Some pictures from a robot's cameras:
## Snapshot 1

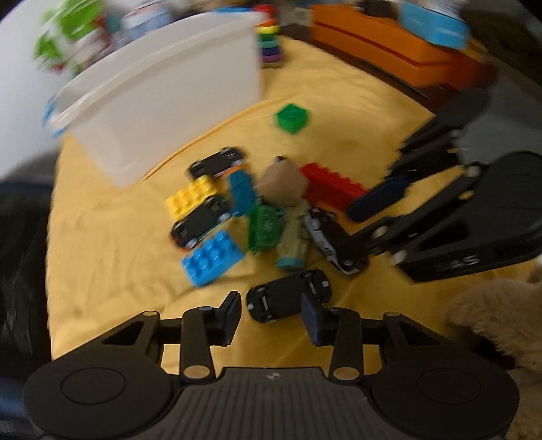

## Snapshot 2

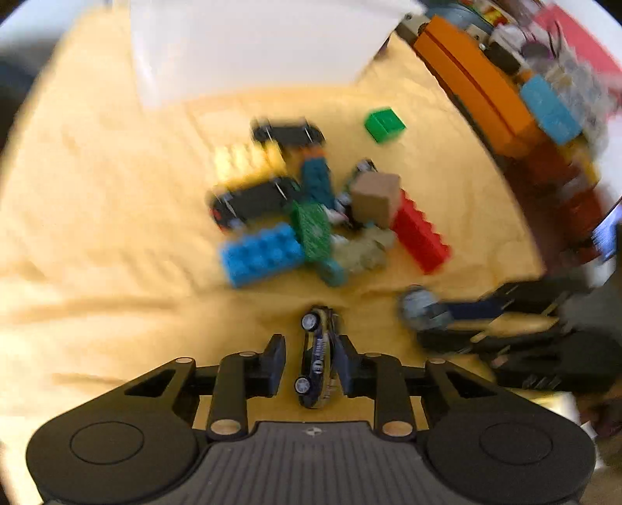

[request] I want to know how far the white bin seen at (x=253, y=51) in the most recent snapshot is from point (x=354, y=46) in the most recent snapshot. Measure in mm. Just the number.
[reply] 101
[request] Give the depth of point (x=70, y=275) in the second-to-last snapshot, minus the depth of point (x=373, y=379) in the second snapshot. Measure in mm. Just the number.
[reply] 100
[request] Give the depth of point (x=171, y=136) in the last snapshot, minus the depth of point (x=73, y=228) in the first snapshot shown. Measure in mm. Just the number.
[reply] -48
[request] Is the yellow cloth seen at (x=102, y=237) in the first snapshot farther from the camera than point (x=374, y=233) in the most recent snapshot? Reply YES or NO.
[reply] YES
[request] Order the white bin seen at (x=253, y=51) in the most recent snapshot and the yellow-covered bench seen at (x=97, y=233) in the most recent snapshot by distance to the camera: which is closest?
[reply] yellow-covered bench
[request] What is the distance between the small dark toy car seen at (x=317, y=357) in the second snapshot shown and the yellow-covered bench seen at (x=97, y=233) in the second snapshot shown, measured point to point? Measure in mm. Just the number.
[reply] 144
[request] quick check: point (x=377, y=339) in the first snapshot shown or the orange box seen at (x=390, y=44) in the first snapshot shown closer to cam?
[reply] point (x=377, y=339) in the first snapshot shown
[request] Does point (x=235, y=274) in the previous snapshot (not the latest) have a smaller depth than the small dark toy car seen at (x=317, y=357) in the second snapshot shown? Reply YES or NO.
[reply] NO
